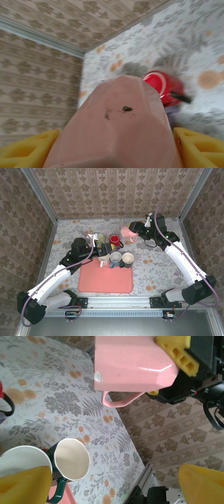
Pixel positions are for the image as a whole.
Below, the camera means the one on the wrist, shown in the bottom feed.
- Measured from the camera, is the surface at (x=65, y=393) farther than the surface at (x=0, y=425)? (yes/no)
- Yes.
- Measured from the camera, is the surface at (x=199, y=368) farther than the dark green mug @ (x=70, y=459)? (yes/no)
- No.
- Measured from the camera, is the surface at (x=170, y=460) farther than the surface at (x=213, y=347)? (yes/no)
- Yes.
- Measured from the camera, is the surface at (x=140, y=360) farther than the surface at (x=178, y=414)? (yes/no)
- No.
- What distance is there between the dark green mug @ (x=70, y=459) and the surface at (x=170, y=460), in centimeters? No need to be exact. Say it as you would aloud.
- Fifty-nine centimetres.
